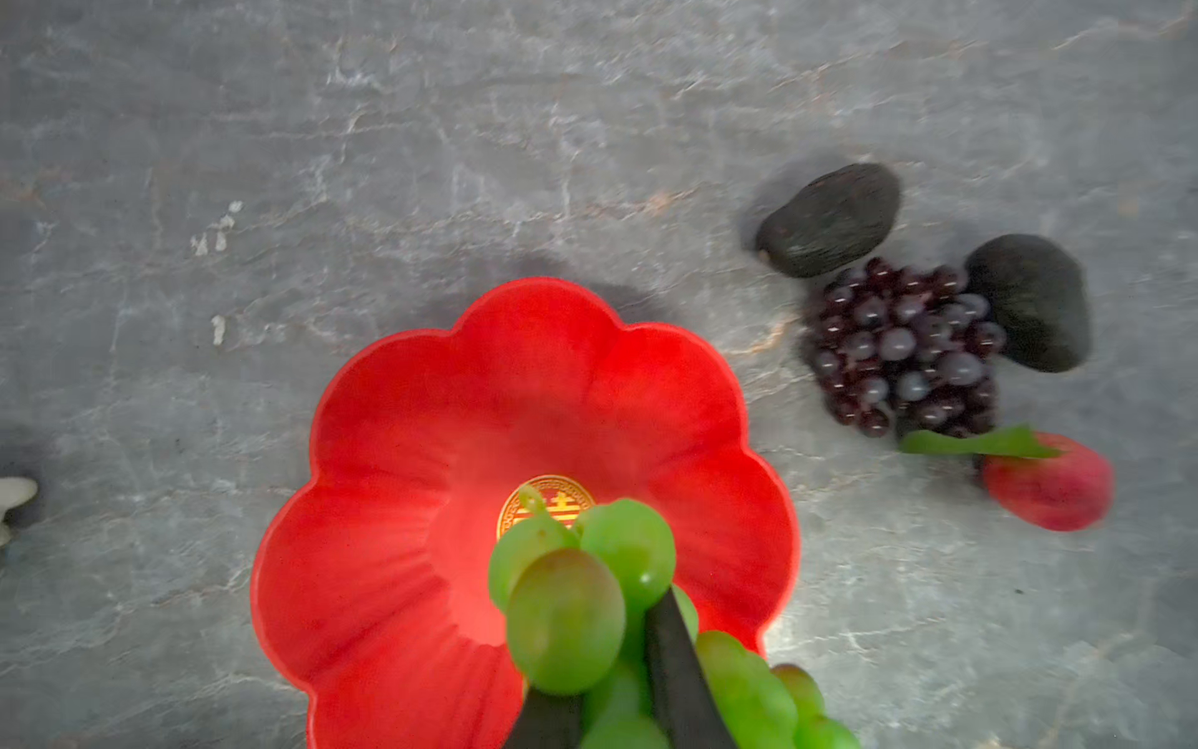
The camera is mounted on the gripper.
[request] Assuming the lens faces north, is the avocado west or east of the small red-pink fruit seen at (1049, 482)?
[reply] west
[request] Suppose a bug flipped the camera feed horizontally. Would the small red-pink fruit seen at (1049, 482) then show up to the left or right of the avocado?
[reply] left
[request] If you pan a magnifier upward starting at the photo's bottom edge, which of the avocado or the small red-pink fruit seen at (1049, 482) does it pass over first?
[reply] the small red-pink fruit
